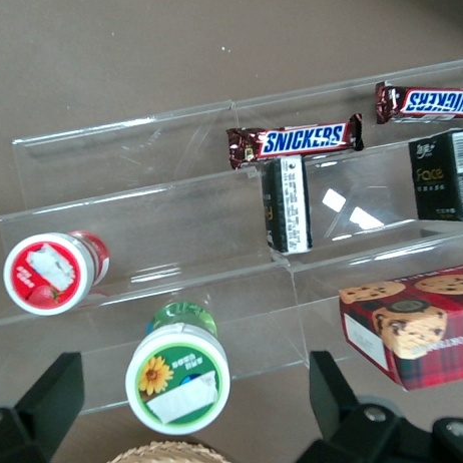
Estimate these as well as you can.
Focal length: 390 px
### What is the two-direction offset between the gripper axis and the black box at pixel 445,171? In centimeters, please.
right: 18.9 cm, up: 7.4 cm

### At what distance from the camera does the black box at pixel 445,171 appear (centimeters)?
31.0 cm

